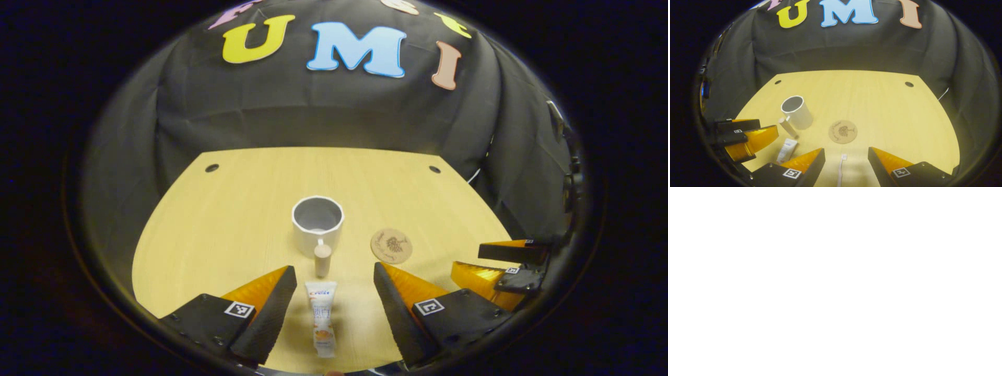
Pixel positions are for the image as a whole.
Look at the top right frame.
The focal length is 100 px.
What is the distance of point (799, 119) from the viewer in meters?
0.292

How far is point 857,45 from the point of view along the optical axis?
1.821 feet

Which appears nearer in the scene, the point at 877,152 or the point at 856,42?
the point at 877,152

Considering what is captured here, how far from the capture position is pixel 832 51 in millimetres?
641

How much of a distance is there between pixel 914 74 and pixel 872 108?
46.2 cm

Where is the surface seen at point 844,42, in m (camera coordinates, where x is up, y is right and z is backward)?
(0.371, 0.042, -0.573)

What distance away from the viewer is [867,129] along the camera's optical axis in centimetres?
29.9

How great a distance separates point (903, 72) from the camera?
0.551m

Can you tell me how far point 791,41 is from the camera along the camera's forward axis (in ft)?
2.156

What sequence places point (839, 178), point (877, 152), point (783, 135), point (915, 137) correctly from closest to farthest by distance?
1. point (877, 152)
2. point (839, 178)
3. point (915, 137)
4. point (783, 135)

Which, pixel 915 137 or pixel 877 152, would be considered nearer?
pixel 877 152

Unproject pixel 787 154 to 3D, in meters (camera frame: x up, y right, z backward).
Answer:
(-0.205, -0.159, -0.235)

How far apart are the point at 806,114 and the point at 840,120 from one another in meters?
0.122

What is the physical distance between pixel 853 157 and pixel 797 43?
0.849 metres

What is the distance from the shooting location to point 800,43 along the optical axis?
65.6cm

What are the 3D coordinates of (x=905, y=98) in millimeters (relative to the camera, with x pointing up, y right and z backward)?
(-18, 319, -387)

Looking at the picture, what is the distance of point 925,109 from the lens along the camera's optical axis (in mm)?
308

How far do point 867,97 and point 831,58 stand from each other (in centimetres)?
42.0

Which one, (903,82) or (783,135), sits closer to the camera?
(783,135)

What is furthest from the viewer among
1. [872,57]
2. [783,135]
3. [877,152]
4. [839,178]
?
[872,57]

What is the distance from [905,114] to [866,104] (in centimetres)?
16.6

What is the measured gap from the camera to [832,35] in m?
0.568

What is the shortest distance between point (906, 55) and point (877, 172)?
2.181 ft
